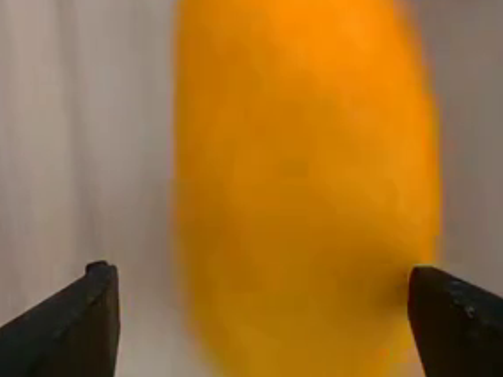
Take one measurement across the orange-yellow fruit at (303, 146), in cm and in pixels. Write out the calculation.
True size ≈ 5.1 cm
Edges: (176, 145), (437, 148)
Size in the image = sqrt((437 - 176)^2 + (148 - 145)^2) = 261 px
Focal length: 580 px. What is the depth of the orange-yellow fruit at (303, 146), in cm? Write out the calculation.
Distance from the camera = focal length * true size / size in the image = 580 * 5.1 / 261 = 11.3 cm
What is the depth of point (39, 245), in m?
0.159
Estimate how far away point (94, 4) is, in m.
0.155
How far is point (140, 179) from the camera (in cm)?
15.7
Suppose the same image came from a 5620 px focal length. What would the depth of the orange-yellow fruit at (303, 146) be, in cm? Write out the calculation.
Distance from the camera = focal length * true size / size in the image = 5620 * 5.1 / 261 = 109.8 cm
